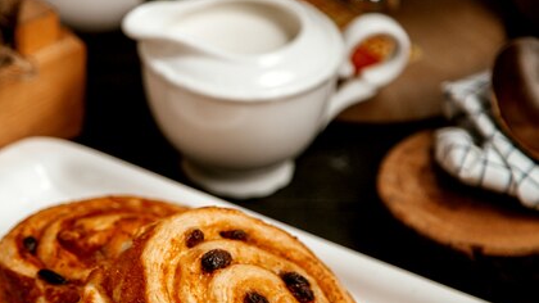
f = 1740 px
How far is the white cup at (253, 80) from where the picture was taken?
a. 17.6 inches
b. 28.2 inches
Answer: b. 28.2 inches
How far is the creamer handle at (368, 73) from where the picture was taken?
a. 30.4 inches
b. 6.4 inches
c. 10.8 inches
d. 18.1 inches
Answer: a. 30.4 inches
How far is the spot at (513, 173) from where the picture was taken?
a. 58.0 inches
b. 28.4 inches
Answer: b. 28.4 inches
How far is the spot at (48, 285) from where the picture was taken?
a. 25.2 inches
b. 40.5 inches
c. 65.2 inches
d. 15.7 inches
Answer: a. 25.2 inches
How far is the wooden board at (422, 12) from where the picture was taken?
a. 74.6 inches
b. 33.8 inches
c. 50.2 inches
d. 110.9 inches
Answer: b. 33.8 inches
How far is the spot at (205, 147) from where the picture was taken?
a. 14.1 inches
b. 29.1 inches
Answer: b. 29.1 inches
